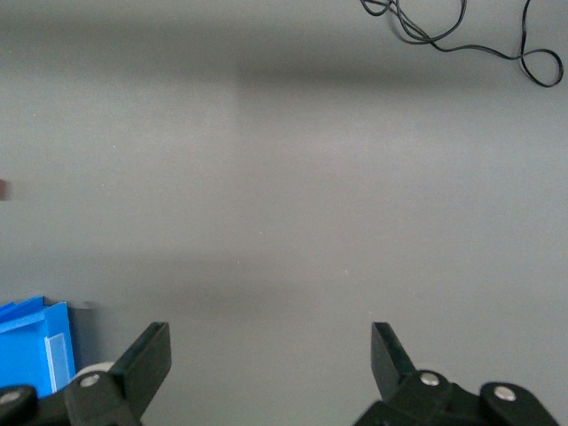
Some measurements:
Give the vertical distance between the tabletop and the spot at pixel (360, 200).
0.0 inches
